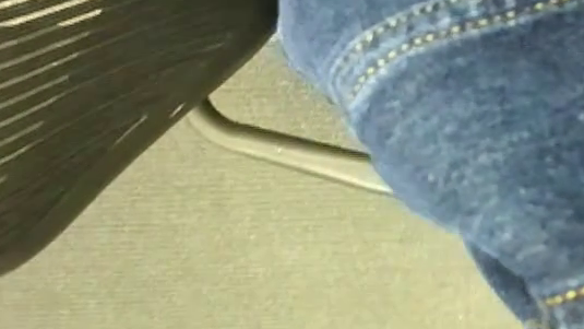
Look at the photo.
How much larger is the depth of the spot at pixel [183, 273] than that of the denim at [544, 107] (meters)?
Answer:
about 1.45 m
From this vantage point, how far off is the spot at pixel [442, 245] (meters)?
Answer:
about 1.47 m
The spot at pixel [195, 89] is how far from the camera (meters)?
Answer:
about 0.63 m
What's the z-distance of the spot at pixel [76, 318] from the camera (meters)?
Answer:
about 1.70 m
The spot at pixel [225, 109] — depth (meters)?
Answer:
about 1.41 m
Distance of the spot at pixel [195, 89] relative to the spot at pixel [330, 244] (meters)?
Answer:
about 0.91 m
